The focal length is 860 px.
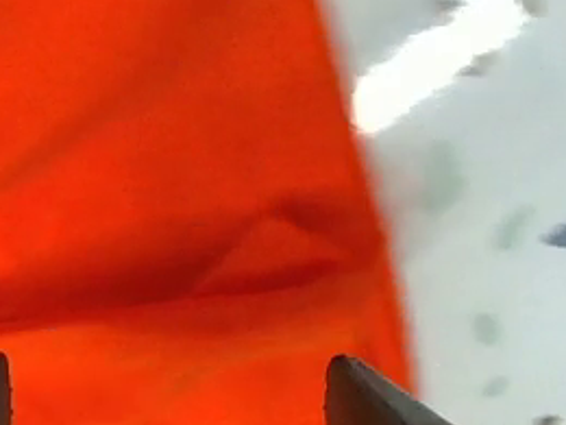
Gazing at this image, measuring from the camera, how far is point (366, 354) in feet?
0.805

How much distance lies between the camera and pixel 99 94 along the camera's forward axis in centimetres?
21.8

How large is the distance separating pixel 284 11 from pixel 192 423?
0.398 ft

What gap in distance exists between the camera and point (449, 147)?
228 mm

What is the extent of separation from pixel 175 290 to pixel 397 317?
62 millimetres

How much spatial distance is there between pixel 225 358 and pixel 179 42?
0.295 ft

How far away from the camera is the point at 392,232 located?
236 millimetres

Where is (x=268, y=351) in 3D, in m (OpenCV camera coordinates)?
(-0.004, 0.040, 0.245)

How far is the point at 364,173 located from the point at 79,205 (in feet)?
0.249

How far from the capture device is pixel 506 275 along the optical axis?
242 mm

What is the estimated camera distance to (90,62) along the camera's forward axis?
0.704ft

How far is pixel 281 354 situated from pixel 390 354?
0.031 m

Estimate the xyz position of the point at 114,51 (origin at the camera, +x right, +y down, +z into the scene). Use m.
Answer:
(-0.043, -0.040, 0.214)

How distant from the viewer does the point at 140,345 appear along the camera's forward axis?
0.792 ft

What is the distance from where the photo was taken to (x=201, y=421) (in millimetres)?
252

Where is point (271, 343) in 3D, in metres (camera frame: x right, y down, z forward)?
(-0.004, 0.037, 0.244)

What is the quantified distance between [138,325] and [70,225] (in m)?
0.035

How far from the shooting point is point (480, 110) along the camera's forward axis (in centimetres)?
22.5
